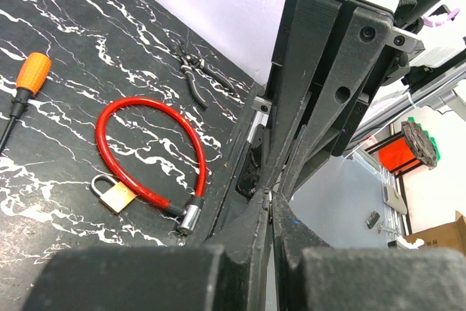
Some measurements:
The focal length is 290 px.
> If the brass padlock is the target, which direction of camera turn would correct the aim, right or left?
left
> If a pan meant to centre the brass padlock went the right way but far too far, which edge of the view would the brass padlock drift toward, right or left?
right
